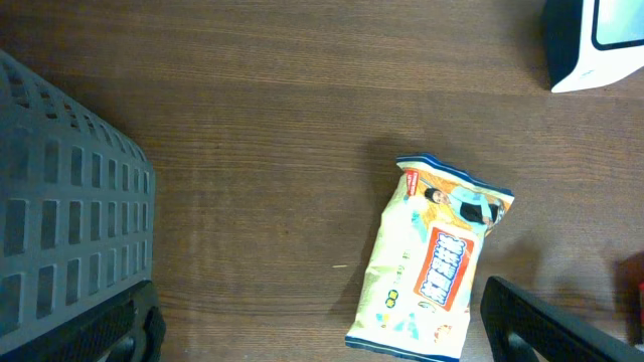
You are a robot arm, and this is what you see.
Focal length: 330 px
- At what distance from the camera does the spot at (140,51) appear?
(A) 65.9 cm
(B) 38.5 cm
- (B)
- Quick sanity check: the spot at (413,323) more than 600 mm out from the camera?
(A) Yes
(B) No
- (B)
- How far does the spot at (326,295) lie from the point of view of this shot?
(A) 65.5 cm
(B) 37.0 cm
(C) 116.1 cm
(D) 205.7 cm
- (B)
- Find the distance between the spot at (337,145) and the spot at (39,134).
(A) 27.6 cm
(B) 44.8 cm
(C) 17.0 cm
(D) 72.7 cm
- (A)
